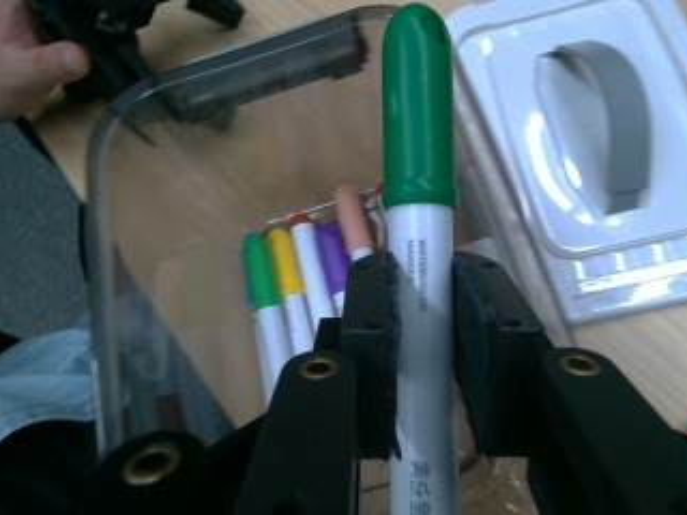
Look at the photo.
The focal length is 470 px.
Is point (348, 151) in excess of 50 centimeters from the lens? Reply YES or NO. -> NO
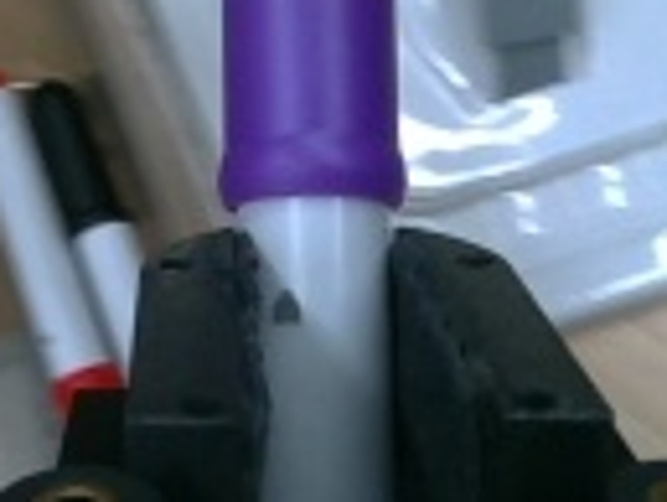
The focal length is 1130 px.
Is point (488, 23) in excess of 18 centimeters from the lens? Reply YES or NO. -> YES
